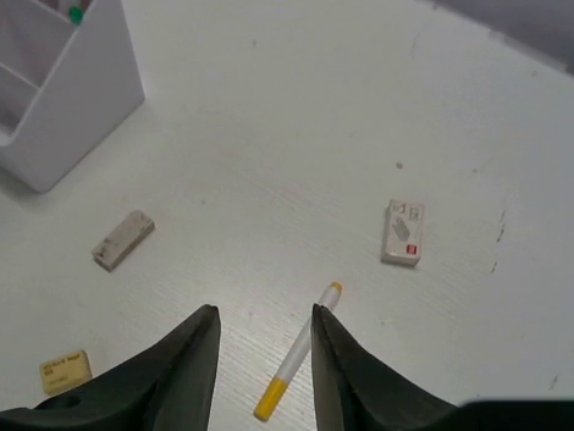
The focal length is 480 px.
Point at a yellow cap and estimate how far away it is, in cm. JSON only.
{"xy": [269, 399], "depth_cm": 35.8}
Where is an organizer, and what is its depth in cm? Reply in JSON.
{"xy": [31, 84], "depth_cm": 35.5}
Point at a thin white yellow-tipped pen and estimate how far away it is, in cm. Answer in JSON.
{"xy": [302, 344], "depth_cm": 37.9}
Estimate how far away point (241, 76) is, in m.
0.491
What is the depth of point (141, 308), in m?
0.386
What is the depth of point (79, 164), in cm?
43.8
